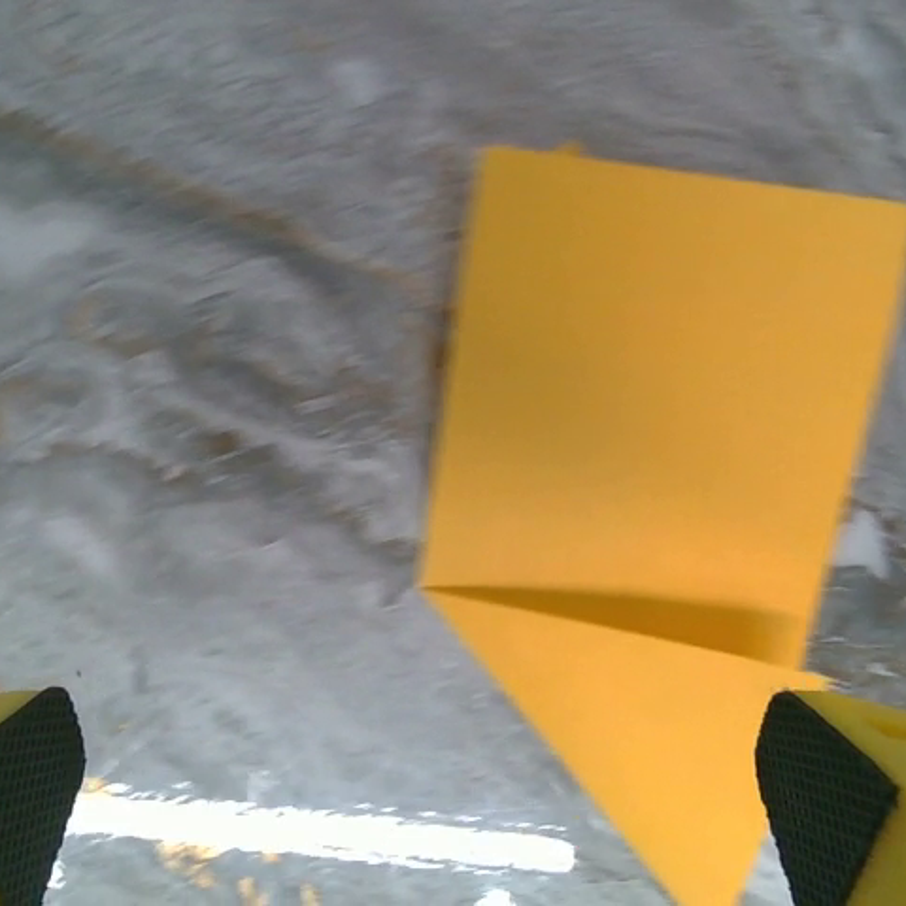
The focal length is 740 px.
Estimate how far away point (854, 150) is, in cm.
19.7
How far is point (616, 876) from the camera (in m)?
0.190
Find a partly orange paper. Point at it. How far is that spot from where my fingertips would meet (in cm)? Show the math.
Where the fingertips would meet: at (418, 732), depth ≈ 9.3 cm
Partly orange paper: at (672, 338), depth ≈ 17.0 cm
Ahead = object depth − fingertip depth = 17.0 − 9.3 = 7.7 cm
Right of the fingertips ≈ 6.0 cm
Down from the fingertips ≈ -6.2 cm
Straight-line distance = √(ahead² + right² + down²) = √(7.7² + 6.0² + (-6.2)²) = 11.6 cm
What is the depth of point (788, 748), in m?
0.087
